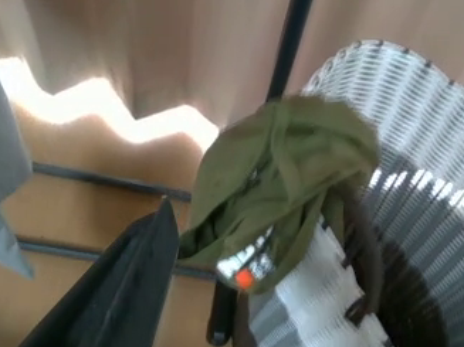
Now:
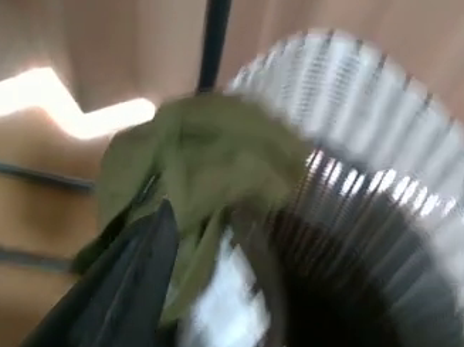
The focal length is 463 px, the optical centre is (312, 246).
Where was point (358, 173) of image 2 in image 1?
[401, 169]
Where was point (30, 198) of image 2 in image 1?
[95, 200]
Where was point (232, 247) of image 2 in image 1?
[323, 229]
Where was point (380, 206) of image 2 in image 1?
[421, 199]
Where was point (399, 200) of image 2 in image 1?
[439, 194]
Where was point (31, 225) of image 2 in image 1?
[96, 224]
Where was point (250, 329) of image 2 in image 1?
[340, 299]
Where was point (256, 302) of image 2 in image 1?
[348, 274]
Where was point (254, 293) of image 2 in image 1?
[346, 267]
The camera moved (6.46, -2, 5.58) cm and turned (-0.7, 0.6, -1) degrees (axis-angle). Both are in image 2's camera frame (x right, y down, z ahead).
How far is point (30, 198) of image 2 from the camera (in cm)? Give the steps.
In image 1: (95, 200)
Lens distortion: small
With the camera's turn undone = (95, 200) rotated by (0.7, -0.6, 1) degrees = (90, 190)
Parallax in x = 90 - 30 = 60 px
Pixels from centre = 90 - 312 = -222 px
Depth = (focal length × move right - pixels from centre × move ahead) / parallax = (463 × 6.46 - (-222) × 5.58) / 60 = (2990.98 - (-1238.76)) / 60 = 4229.74 / 60 = 70.5 cm
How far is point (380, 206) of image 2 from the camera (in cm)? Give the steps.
In image 1: (421, 199)
Lens distortion: small
With the camera's turn undone = (421, 199) rotated by (0.7, -0.6, 1) degrees = (417, 195)
Parallax in x = 417 - 380 = 37 px
Pixels from centre = 417 - 312 = 105 px
Depth = (focal length × move right - pixels from centre × move ahead) / parallax = (463 × 6.46 - 105 × 5.58) / 37 = (2990.98 - 585.9) / 37 = 2405.08 / 37 = 65.0 cm
